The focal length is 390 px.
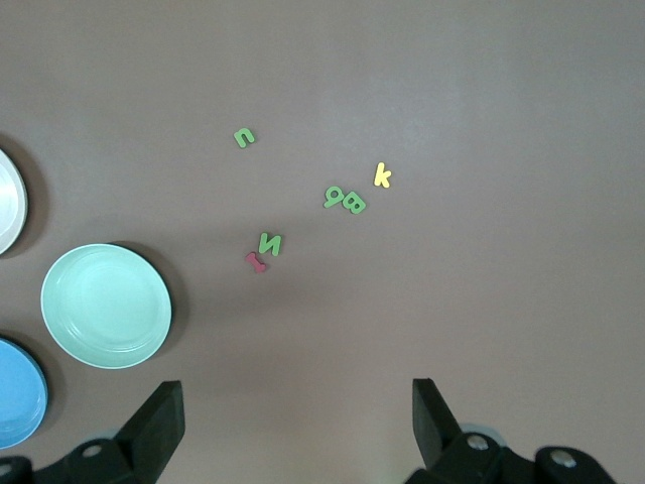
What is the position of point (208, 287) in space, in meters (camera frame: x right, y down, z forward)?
(-0.181, 0.069, 0.606)

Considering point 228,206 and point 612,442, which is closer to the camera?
point 228,206

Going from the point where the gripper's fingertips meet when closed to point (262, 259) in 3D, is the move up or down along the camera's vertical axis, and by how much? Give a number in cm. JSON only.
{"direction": "up", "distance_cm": 3.5}

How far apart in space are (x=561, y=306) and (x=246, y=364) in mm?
505

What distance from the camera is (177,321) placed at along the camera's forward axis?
2.022ft

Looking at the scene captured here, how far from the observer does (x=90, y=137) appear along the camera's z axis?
56.9 cm

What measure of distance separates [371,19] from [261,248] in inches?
14.13

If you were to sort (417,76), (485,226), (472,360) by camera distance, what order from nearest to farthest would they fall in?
1. (417,76)
2. (485,226)
3. (472,360)

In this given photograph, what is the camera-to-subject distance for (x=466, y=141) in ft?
1.840

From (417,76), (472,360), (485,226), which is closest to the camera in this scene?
(417,76)

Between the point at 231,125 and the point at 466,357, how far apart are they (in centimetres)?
50.7

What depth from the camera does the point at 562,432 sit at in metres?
0.640

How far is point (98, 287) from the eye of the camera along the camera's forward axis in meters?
0.602

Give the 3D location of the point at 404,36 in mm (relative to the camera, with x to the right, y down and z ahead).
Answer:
(111, -287, 537)

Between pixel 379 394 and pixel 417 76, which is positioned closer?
pixel 417 76

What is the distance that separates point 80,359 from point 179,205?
292 mm

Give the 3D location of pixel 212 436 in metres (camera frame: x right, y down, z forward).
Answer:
(-0.189, 0.324, 0.652)

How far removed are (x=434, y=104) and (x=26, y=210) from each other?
2.028 ft

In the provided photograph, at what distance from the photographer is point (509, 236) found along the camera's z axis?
0.584 metres

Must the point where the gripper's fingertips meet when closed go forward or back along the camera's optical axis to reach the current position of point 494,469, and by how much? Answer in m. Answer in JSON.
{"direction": "back", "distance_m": 0.069}

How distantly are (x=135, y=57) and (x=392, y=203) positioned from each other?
42.2 cm

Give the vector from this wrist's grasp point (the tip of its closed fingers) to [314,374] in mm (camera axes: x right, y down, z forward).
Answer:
(-5, 151, 465)

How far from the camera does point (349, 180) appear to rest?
22.58 inches

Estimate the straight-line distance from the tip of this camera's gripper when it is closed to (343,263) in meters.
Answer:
0.434

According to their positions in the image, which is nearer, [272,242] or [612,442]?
[272,242]

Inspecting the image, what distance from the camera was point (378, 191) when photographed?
575 mm

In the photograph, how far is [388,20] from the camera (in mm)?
534
